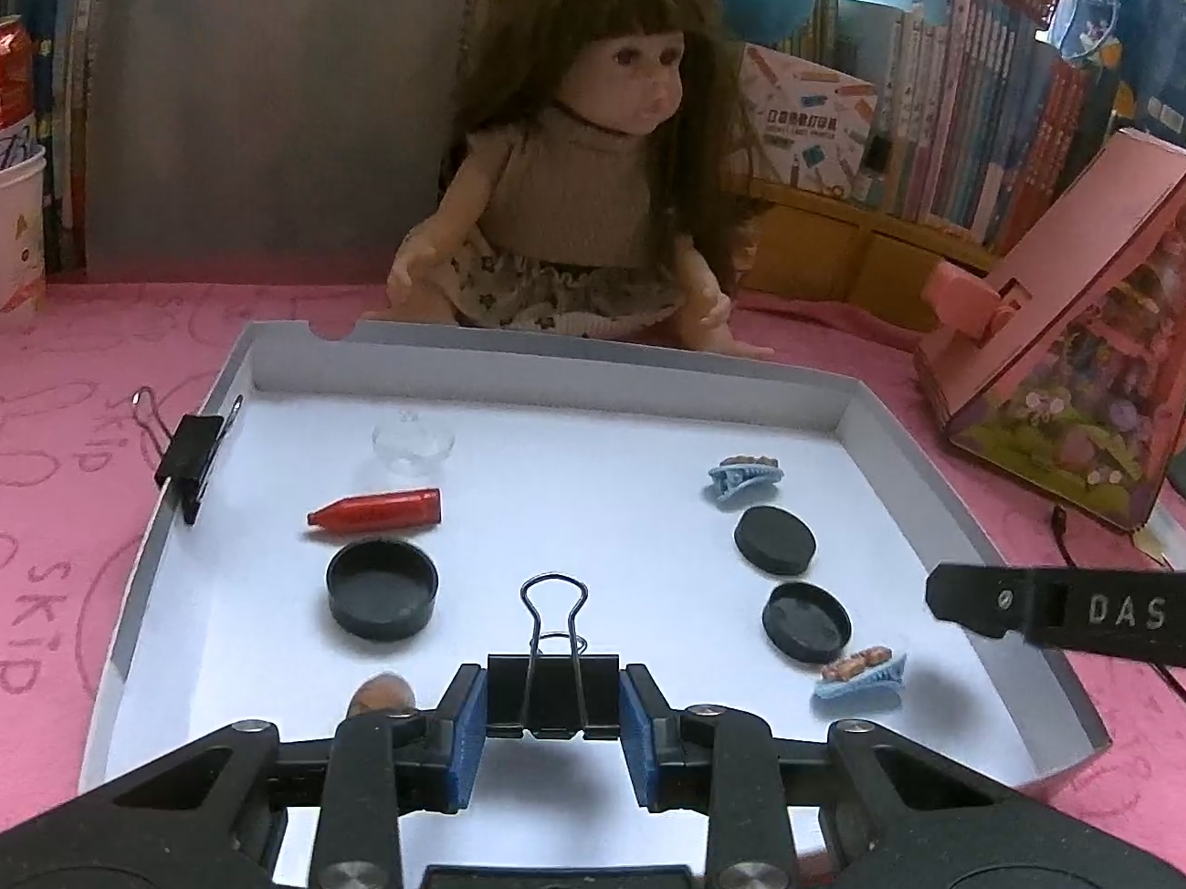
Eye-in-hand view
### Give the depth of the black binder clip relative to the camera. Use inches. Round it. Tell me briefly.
6 inches.

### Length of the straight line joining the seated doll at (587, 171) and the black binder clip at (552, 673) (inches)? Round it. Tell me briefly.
approx 11 inches

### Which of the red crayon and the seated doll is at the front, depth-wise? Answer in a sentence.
The red crayon is closer to the camera.

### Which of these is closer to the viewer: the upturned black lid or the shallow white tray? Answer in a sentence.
The closer one is the upturned black lid.

